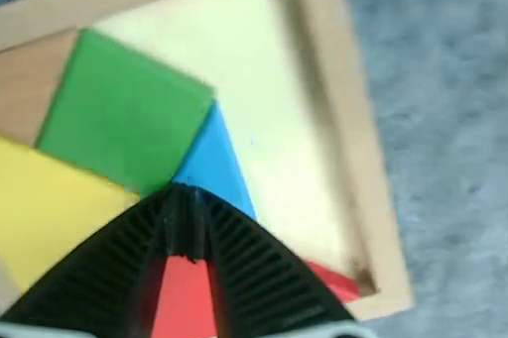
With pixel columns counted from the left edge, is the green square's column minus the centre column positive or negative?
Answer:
Negative
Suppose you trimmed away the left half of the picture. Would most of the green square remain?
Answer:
No
